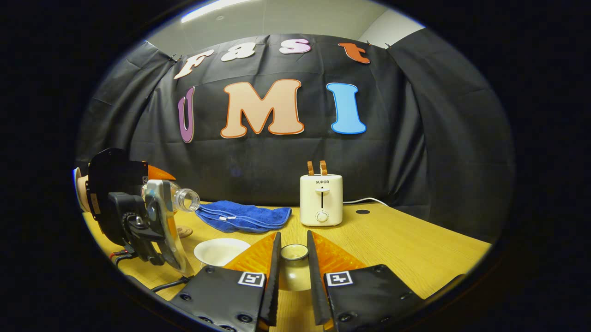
Q1. From this vantage point, how far off is the cream toaster at (321,198)? A rough figure will do.
A1. approximately 42 cm

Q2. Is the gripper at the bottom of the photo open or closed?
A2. It is open.

Q3. I need to know which is nearer the camera, the wooden table at (407,248) or the spot at (294,257).
A3. the spot at (294,257)

Q4. From the camera, how far is the surface at (368,105)? A rough figure will do.
A4. approximately 65 cm

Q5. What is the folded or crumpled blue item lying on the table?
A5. It is a blue cloth, like a towel.

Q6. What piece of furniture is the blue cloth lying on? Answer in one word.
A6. Table

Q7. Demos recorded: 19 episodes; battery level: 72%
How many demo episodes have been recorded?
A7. 19 episodes

Q8. Let me check the distance from the cream toaster at (321,198) to the spot at (294,257). A rough figure will do.
A8. approximately 32 cm

